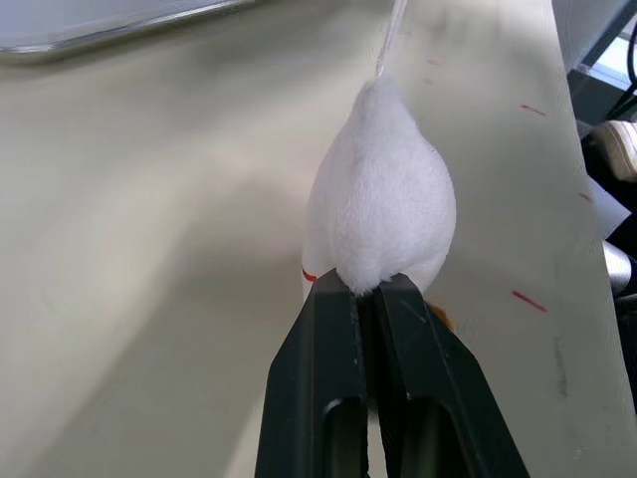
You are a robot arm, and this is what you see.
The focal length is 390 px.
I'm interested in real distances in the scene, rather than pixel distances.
Euclidean point [398, 183]–point [232, 279] = 8.2 cm.
farther from viewpoint point [232, 279] vs point [398, 183] = Point [232, 279].
point [517, 280] depth value = 18.0 cm.
viewer distance to point [585, 404] = 14.9 cm.
measured distance point [530, 50] to point [604, 421] = 36.5 cm.
point [604, 421] camera distance = 14.7 cm.
distance from point [45, 424] to point [585, 404] = 18.4 cm.
